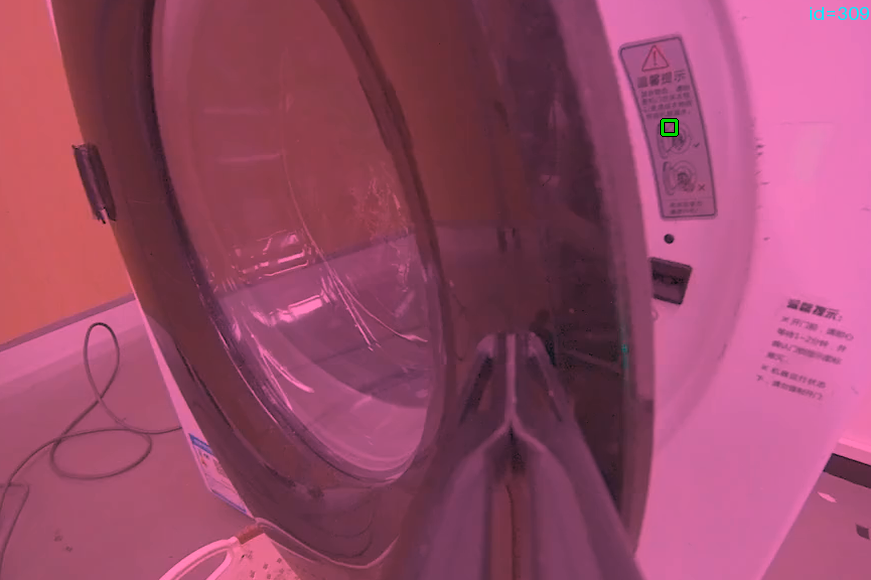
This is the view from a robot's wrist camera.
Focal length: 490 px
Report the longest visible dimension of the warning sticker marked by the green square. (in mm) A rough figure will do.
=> 82
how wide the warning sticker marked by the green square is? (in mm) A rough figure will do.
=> 25
